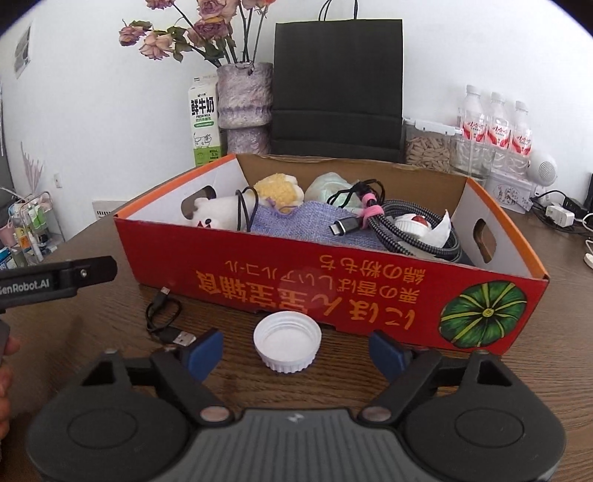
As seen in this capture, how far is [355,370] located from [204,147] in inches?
24.65

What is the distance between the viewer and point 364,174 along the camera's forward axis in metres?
0.336

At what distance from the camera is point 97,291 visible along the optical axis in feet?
0.761

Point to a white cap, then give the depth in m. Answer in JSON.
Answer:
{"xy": [287, 341], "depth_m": 0.168}

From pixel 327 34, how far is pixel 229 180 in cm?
35.7

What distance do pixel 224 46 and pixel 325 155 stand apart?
33.2 cm

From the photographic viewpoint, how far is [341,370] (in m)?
0.164

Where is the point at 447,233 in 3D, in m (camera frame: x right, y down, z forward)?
(0.117, -0.027, 0.190)

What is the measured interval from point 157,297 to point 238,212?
107 mm

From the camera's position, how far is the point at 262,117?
20.45 inches

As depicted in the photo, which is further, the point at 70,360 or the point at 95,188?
the point at 95,188

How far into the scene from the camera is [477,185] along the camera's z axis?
260mm

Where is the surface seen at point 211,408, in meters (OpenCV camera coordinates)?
(-0.020, 0.033, 0.057)

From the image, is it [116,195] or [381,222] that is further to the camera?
[116,195]

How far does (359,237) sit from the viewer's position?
0.686 feet

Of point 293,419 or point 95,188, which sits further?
point 95,188

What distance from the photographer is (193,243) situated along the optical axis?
18.0cm

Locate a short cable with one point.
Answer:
(167,319)

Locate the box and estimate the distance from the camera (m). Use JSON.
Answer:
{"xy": [297, 282], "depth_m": 0.171}

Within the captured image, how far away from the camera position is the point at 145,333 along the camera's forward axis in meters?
0.188
